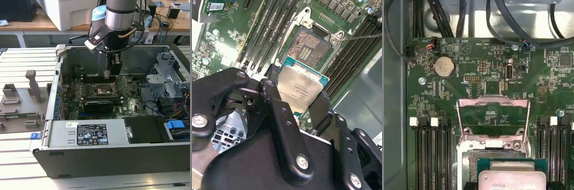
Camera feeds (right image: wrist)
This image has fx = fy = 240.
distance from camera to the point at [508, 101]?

It's 19.4 centimetres away.

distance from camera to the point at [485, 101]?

It's 19.5 centimetres away.

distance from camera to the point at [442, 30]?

It's 25.6 centimetres away.

